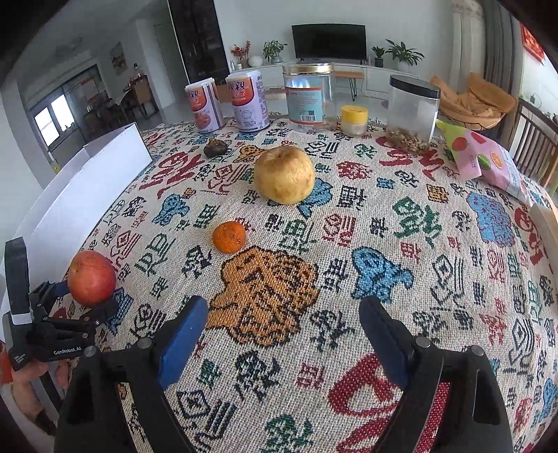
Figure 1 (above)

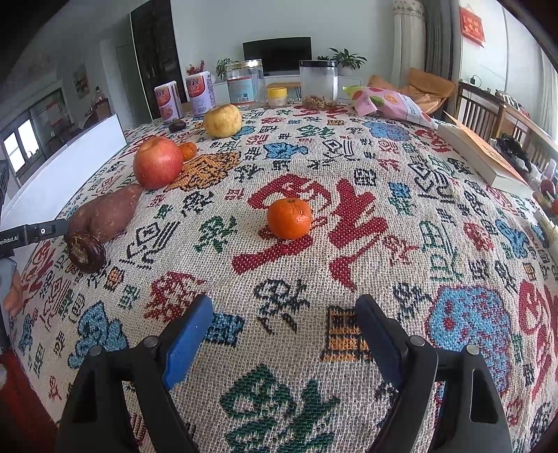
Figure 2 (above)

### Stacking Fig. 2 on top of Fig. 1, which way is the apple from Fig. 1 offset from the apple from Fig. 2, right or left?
right

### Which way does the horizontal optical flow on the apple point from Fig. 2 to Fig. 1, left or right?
right

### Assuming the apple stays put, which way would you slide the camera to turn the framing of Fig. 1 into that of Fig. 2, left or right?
right

